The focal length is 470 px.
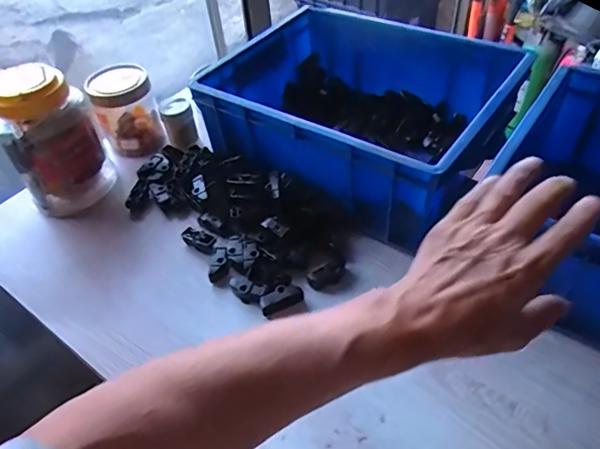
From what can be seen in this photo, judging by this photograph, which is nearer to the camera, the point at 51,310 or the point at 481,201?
the point at 481,201

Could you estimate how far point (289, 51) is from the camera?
2.323 feet

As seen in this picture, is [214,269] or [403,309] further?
[214,269]

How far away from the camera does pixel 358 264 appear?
53.2 centimetres

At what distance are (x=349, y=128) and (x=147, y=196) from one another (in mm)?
297

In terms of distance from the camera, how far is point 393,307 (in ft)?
1.067

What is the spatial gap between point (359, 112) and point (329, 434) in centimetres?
47.8

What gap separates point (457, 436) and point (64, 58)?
1347 millimetres

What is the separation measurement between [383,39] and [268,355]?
1.741 ft

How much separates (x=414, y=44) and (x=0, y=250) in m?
0.599

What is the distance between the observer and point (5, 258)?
556 millimetres

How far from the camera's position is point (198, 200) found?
594 mm

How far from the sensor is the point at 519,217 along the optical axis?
338 mm

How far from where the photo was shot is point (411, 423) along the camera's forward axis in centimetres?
40.2

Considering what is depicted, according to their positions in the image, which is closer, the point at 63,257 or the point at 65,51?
the point at 63,257

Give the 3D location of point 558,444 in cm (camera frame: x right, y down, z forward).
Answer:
(21.4, 18.3, 39.1)

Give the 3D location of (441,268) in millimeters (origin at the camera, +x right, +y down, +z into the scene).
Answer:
(101, 31, 338)

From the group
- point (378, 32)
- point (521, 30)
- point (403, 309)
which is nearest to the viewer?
point (403, 309)

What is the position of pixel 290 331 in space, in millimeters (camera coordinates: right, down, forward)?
(-7, 72, 313)

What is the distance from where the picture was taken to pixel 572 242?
1.066ft

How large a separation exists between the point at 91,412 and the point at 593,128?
59.6 centimetres

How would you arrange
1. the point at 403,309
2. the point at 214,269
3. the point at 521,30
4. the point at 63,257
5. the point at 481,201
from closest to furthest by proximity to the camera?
1. the point at 403,309
2. the point at 481,201
3. the point at 214,269
4. the point at 63,257
5. the point at 521,30

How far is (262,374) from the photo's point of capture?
11.38 inches
